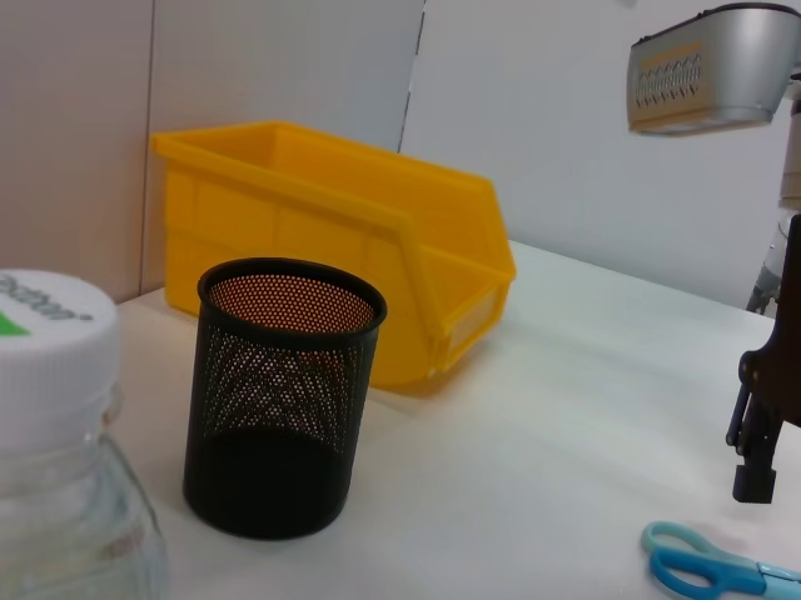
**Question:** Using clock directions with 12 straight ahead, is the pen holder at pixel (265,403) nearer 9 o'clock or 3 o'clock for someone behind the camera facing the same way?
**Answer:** 9 o'clock

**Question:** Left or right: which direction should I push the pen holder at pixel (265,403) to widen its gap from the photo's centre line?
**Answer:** left

